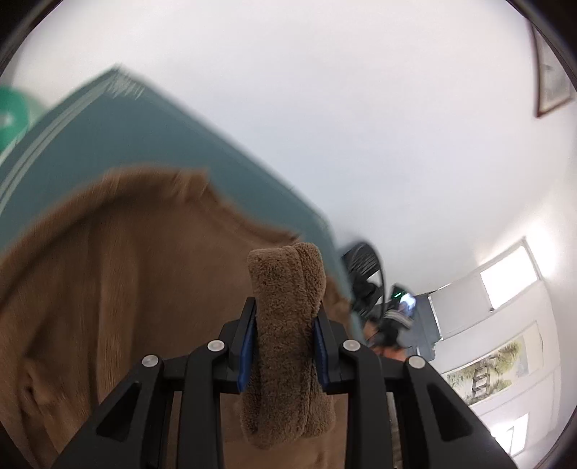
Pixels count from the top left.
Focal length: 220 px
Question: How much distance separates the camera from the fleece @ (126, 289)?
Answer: 13.5 cm

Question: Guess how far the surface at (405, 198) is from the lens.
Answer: 68.0 cm

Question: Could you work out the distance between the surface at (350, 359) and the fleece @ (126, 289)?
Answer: 15.7 cm

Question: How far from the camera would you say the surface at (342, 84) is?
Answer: 35.9 cm

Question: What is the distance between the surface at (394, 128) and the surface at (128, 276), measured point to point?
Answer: 58.9 cm

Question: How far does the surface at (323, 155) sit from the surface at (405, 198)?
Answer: 36.8 cm

